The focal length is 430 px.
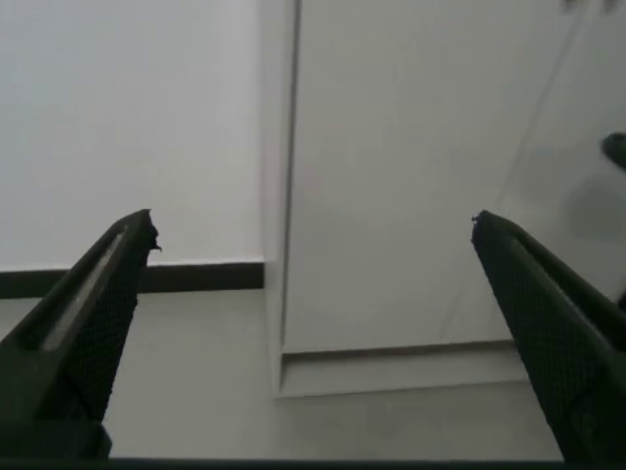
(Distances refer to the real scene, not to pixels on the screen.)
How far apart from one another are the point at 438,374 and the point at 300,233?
0.393 metres

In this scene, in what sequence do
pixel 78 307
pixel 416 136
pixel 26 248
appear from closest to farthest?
1. pixel 78 307
2. pixel 416 136
3. pixel 26 248

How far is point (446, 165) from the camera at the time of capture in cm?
38.8

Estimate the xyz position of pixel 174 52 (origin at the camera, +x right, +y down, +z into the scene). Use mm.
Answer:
(-167, -219, 501)

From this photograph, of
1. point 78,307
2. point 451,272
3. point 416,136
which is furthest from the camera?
point 451,272

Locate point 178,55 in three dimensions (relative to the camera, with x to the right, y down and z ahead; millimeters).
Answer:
(-163, -216, 502)

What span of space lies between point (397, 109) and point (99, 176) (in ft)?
1.435

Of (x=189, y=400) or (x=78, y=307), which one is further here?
(x=189, y=400)

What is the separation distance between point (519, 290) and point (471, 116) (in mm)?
286

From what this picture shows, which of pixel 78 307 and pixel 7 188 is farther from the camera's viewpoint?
pixel 7 188

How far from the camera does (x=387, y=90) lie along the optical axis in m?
0.330

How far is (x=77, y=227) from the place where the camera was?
2.045 ft

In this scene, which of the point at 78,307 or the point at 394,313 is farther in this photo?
the point at 394,313

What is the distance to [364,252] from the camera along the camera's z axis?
0.442 m

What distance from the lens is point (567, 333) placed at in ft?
0.295

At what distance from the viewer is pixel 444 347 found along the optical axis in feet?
2.230

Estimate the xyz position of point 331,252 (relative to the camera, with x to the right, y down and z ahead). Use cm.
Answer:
(1.8, 1.8, 43.2)

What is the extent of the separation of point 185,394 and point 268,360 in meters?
0.131

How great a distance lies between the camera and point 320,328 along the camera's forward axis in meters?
0.515

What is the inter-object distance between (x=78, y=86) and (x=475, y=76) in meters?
0.450

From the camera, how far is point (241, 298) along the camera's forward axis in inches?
28.56

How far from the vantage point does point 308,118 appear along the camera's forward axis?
0.330m

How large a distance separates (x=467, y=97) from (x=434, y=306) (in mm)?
270
